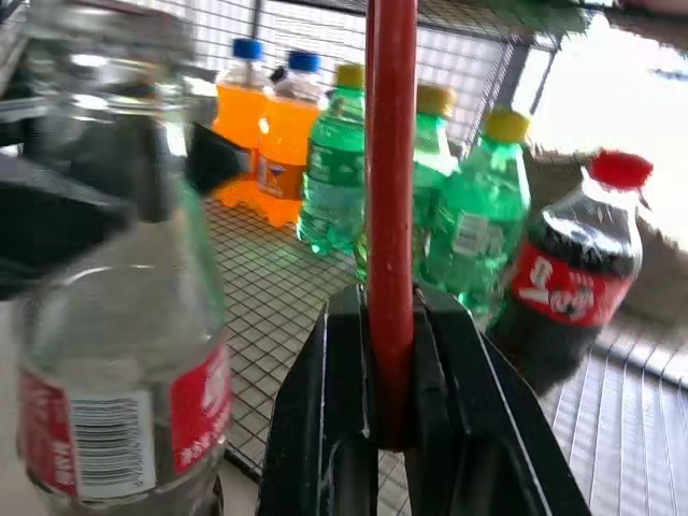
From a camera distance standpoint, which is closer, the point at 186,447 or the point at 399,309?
the point at 399,309

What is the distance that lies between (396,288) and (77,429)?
95 mm

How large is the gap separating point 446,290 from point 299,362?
25.9 cm

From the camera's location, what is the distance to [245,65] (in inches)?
15.55

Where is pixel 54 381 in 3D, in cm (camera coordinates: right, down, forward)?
(-7.1, 3.1, 10.4)

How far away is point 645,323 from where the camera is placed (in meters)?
0.385

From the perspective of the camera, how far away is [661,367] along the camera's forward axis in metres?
0.327

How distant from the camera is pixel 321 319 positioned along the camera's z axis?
0.253 ft

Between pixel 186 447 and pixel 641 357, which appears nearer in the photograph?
pixel 186 447

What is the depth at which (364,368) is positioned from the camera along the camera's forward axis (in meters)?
0.065

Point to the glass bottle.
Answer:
[118, 323]

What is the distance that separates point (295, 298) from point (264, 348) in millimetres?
64

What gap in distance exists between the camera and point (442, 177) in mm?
302

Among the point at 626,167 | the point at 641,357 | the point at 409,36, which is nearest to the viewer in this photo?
the point at 409,36

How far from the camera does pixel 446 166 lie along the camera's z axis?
30.6cm

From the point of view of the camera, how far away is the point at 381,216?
0.212ft

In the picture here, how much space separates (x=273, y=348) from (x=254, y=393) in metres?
0.039

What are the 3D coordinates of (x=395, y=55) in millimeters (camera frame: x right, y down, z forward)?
(8, -29, 62)
